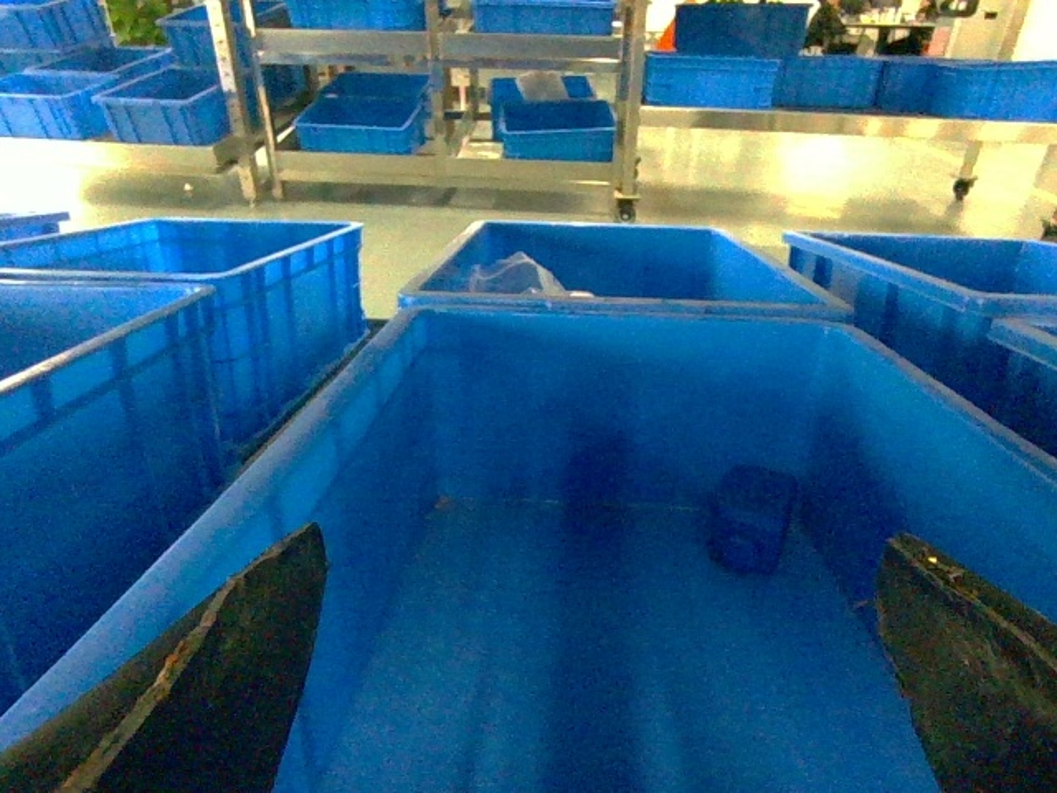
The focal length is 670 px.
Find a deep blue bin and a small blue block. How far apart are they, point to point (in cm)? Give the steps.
Deep blue bin: pixel (927, 296), depth: about 55.6 cm
Small blue block: pixel (753, 496), depth: about 46.8 cm
Difference in the image plane: about 23.4 cm
Depth difference = 55.6 - 46.8 = 8.8 cm
Distance = sqrt(difference in the image plane^2 + depth difference^2) = sqrt(23.4^2 + 8.8^2) = 25.0 cm
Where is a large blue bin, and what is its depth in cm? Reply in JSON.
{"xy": [108, 425], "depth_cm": 40.4}
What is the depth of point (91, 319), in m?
0.546
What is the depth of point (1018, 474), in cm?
28.5
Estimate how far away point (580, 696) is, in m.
0.368
